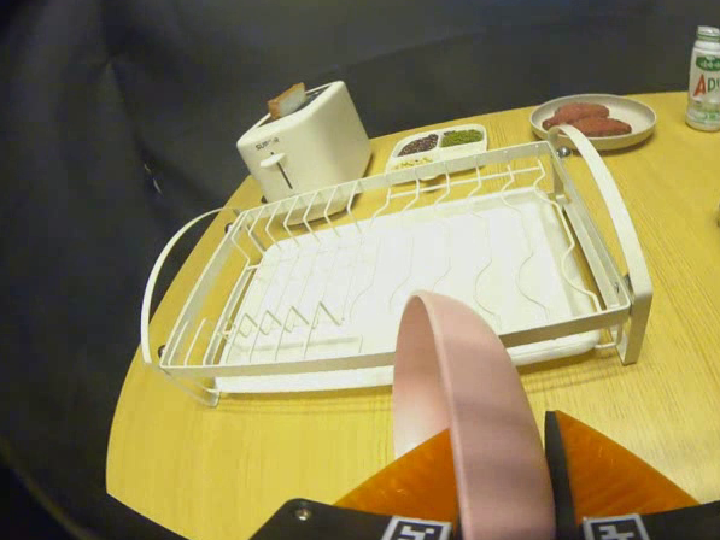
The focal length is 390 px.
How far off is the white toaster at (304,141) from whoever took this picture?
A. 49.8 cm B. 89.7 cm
A
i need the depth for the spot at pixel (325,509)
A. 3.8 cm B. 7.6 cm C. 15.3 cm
B
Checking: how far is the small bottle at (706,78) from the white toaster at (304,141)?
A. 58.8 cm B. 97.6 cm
A
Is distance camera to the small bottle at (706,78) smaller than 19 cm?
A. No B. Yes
A
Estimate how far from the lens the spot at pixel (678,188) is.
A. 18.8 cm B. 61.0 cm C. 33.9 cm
C
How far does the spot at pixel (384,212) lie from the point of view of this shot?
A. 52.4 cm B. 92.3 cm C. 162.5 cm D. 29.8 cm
A
